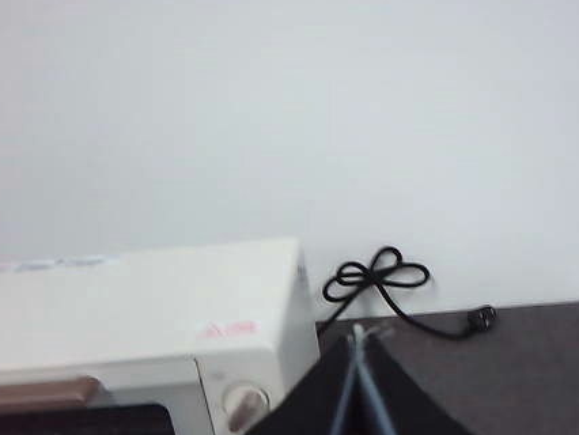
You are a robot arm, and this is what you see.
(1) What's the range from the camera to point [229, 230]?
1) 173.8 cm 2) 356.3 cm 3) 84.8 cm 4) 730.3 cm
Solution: 3) 84.8 cm
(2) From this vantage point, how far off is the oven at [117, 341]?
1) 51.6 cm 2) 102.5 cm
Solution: 1) 51.6 cm
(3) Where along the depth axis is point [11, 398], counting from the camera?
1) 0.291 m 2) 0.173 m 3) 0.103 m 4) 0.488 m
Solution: 4) 0.488 m
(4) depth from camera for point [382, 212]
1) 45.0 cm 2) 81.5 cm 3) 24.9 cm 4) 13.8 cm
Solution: 2) 81.5 cm
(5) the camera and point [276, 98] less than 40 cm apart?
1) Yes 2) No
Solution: 2) No
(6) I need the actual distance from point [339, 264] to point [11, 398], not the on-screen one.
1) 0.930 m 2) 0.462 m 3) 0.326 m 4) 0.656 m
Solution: 2) 0.462 m
